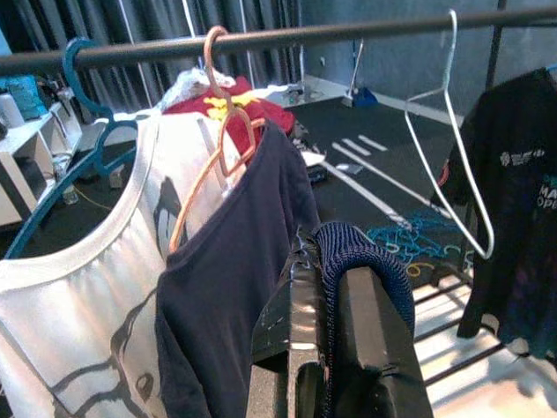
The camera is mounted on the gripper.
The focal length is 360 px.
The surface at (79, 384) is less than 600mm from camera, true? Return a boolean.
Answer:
True
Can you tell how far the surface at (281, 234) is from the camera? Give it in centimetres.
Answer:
I'd estimate 46.6cm.
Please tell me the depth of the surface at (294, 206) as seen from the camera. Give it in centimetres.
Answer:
About 52.3cm from the camera.
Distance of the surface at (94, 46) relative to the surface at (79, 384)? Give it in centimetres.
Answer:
I'd say 30.1cm.
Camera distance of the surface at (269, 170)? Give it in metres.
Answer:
I'd say 0.440m.
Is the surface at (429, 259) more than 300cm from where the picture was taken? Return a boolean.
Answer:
False
